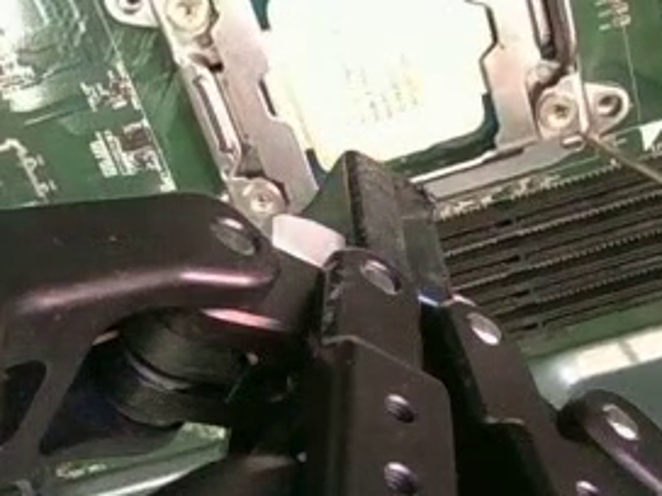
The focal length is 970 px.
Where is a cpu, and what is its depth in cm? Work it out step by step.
Location: (376, 52)
Edge pixels: (273, 97), (487, 24)
Apparent size = √((487 - 273)² + (97 - 24)²) = 226 px
Physical size ≈ 4.9 cm
Distance = focal length · physical size / apparent size = 970 · 4.9 / 226 = 21.0 cm
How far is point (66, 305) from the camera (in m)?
0.09
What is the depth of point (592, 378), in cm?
25.1
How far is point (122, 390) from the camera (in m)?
0.11
